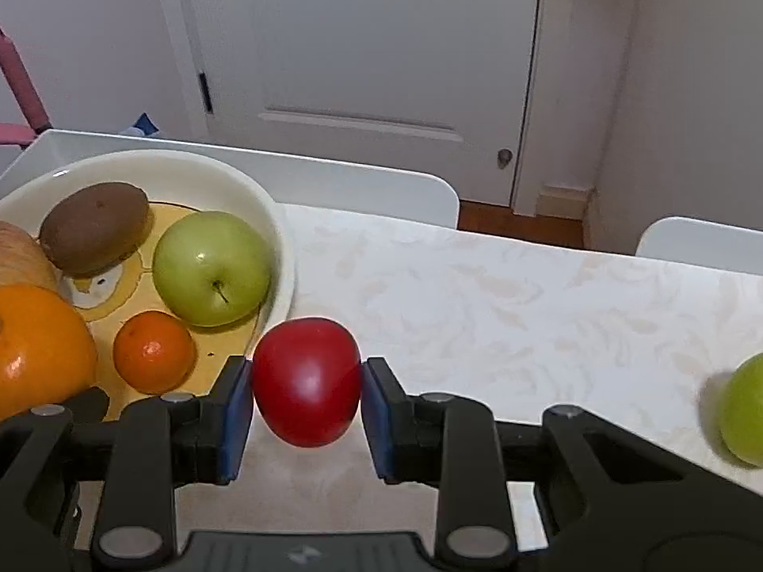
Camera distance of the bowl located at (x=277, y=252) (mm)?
285
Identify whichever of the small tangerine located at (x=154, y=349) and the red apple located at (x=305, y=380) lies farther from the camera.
small tangerine
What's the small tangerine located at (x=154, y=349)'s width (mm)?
37
